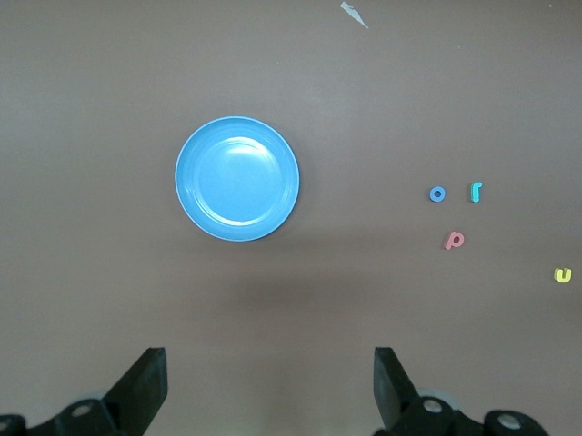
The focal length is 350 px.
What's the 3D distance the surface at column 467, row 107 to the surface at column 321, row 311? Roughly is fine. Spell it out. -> Forty-one centimetres
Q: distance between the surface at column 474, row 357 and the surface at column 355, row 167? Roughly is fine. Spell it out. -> Forty-one centimetres
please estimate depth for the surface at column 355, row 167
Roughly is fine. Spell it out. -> Fifty-eight centimetres
